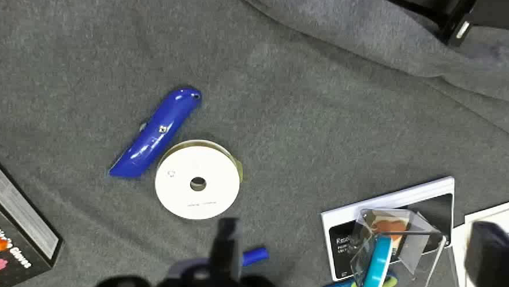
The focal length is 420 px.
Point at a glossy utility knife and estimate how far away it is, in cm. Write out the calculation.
Pixel: (180, 101)
Edges: (124, 177), (192, 88)
Apparent span = √((192 - 124)² + (177 - 88)²) = 112 px
Physical span ≈ 13.5 cm
Depth = focal length × physical span / apparent span = 420 × 13.5 / 112 = 50.6 cm
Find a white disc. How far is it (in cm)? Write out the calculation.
Pixel: (196, 180)
Edges: (155, 182), (240, 182)
Apparent span = 240 - 155 = 85 px
Physical span ≈ 10.2 cm
Depth = focal length × physical span / apparent span = 420 × 10.2 / 85 = 50.4 cm
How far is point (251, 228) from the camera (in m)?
0.593
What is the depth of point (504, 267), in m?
0.137
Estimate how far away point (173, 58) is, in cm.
46.3
